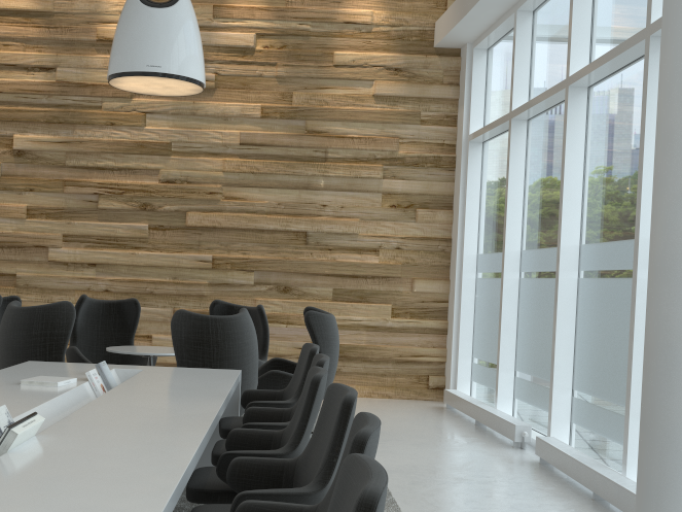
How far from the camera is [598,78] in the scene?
751 centimetres

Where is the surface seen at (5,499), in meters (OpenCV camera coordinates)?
(-0.94, 0.68, 2.50)

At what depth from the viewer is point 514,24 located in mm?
9463

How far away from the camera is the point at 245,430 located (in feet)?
15.1

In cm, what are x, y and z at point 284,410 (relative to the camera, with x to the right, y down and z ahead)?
(-34, 92, 537)

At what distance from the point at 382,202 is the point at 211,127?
2276mm

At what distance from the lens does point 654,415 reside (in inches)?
155

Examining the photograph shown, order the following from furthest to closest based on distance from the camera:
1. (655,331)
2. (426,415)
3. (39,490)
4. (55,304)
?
(426,415) > (55,304) > (655,331) > (39,490)

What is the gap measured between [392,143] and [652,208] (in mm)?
7184

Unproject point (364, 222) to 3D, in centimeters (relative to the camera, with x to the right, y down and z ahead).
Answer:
(29, -41, 1119)

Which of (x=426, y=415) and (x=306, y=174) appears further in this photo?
(x=306, y=174)

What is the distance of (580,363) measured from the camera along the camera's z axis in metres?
7.59

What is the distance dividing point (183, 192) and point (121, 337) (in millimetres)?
2282

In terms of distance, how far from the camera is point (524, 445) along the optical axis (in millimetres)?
8007

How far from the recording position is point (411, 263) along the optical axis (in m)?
11.2

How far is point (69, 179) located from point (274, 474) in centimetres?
813

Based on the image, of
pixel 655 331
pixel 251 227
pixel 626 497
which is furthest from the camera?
pixel 251 227

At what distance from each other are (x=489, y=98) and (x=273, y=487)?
7.80 m

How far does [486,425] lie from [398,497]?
3514 mm

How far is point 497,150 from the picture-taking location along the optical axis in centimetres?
1036

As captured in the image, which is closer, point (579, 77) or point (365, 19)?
point (579, 77)

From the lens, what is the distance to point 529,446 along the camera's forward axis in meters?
8.17

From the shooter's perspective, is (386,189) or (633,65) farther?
(386,189)
